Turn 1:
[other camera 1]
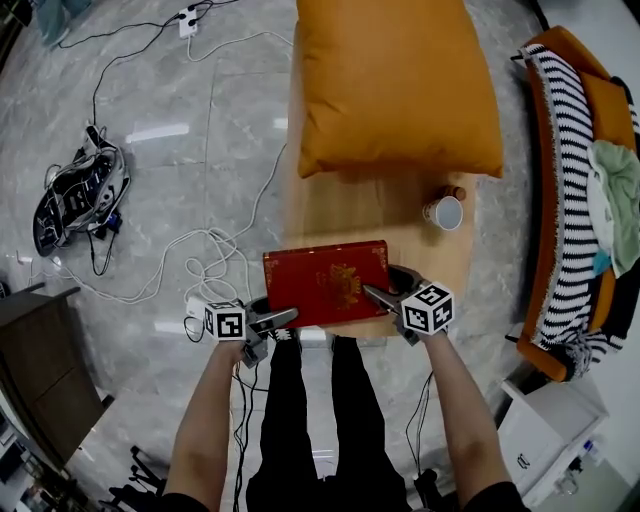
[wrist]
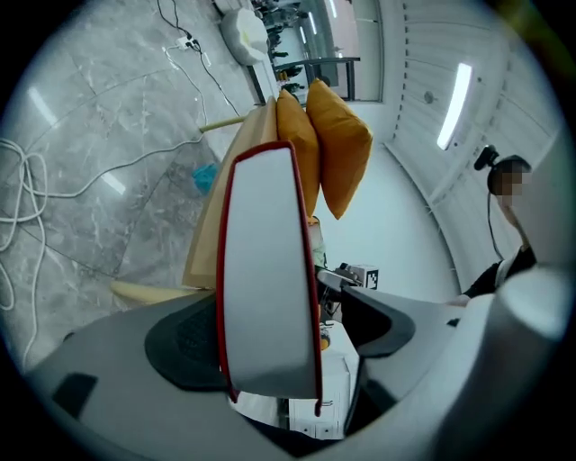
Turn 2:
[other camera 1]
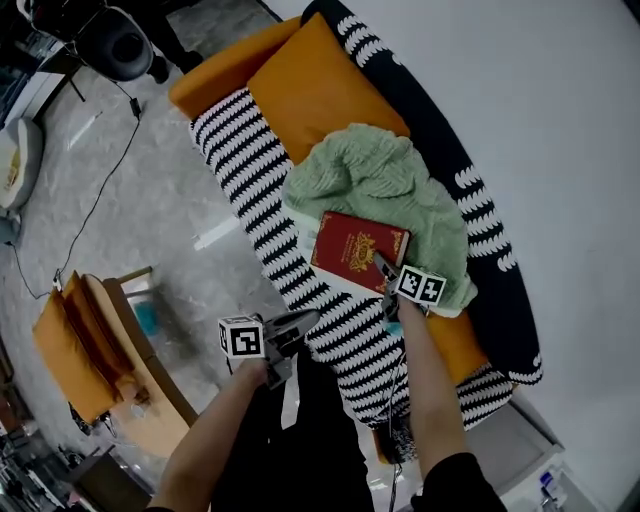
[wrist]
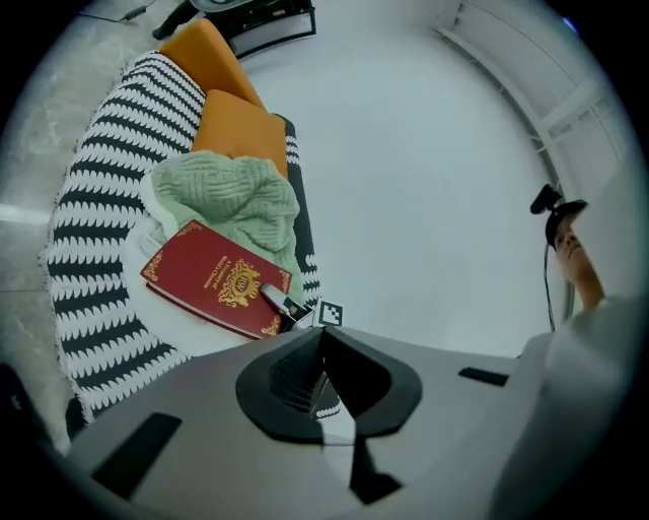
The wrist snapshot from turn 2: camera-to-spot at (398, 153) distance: 0.6 m
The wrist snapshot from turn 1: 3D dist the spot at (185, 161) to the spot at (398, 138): 4.0 m
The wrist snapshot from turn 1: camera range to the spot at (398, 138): 2.3 m
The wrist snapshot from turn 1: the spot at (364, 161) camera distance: 0.3 m
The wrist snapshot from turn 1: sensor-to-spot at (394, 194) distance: 2.1 m
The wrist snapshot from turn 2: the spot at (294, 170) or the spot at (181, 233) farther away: the spot at (294, 170)
